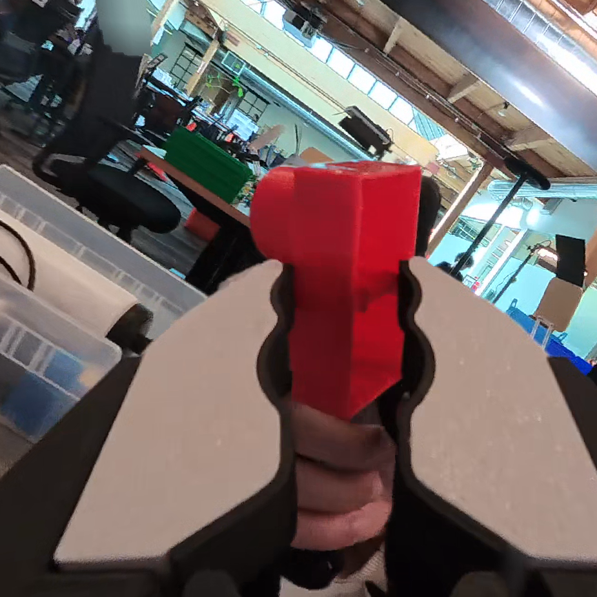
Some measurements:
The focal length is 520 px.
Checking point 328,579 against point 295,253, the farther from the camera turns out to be point 328,579.
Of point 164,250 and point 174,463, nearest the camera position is point 174,463.
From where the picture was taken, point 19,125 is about 423 centimeters away.
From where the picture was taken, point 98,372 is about 37 centimeters away.
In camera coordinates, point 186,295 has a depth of 56 centimeters.
